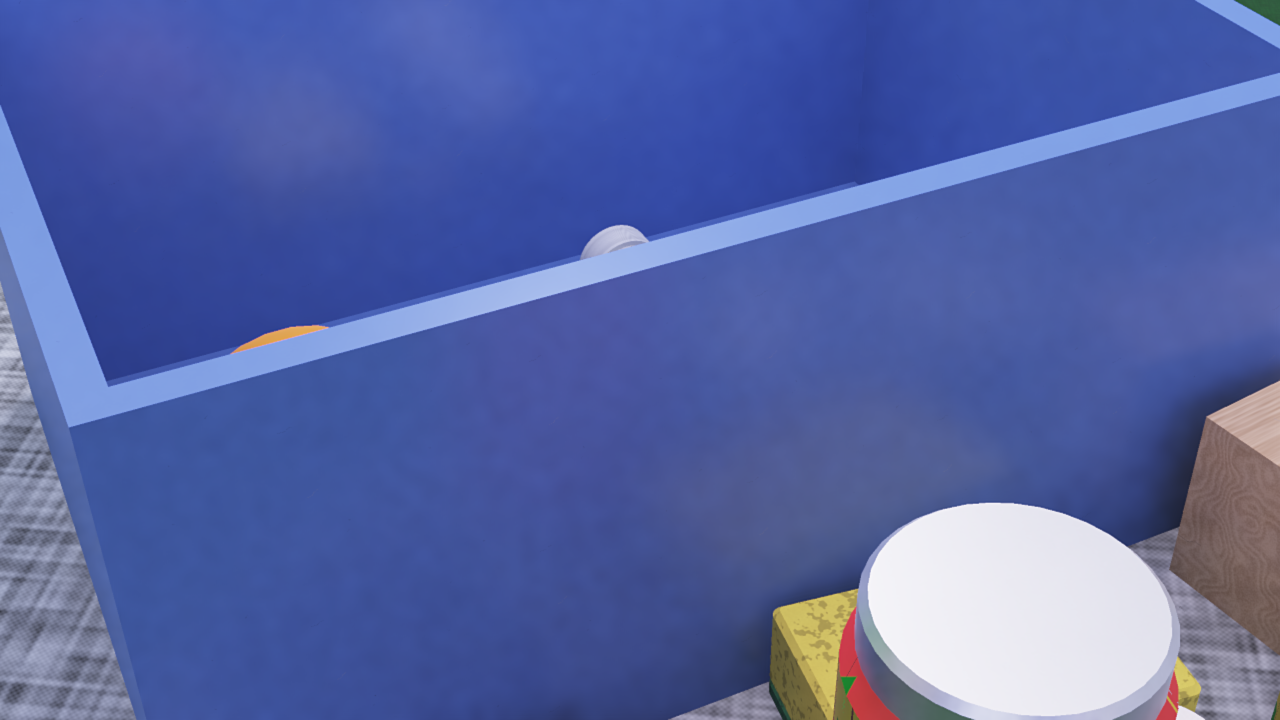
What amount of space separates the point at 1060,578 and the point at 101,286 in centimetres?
41.4

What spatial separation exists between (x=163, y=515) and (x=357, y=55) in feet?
0.920

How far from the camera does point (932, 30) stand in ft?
2.275

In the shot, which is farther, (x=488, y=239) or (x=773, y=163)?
(x=773, y=163)

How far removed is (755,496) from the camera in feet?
1.615

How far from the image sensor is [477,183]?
0.694m

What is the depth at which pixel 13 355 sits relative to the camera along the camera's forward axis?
0.687 metres

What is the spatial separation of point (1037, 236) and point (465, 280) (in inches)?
11.75

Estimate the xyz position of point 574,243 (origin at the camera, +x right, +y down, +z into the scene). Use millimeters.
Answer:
(-28, -50, 733)

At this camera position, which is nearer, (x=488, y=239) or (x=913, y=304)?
(x=913, y=304)

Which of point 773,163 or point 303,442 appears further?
point 773,163

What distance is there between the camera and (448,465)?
1.423 ft

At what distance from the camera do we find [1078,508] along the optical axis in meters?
0.567

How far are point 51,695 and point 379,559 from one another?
16.5 centimetres

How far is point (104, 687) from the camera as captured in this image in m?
0.544

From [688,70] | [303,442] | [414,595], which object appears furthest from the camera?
[688,70]

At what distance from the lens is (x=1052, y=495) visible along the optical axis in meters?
0.556

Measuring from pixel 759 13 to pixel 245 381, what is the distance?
37.8cm

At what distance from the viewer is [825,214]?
1.468 ft

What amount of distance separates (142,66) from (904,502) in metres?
0.307

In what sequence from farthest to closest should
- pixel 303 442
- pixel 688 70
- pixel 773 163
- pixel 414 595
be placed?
1. pixel 773 163
2. pixel 688 70
3. pixel 414 595
4. pixel 303 442

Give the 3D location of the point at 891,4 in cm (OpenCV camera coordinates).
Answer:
(10.6, -14.9, 71.6)

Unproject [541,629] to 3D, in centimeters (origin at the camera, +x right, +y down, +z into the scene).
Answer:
(-2.8, 7.6, 48.3)
